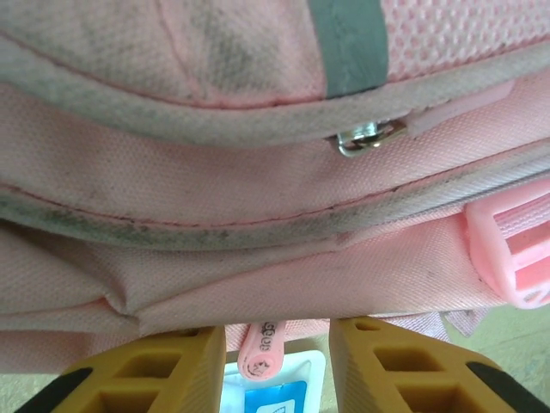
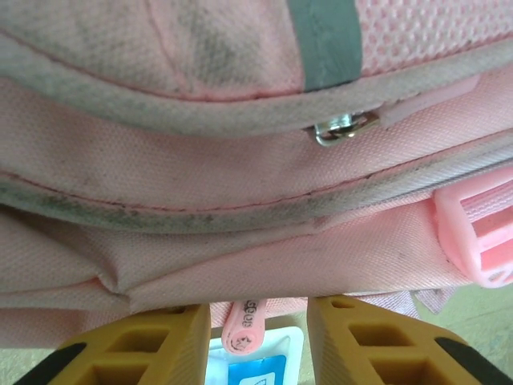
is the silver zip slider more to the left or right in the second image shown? Right.
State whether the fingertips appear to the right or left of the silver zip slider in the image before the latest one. Left.
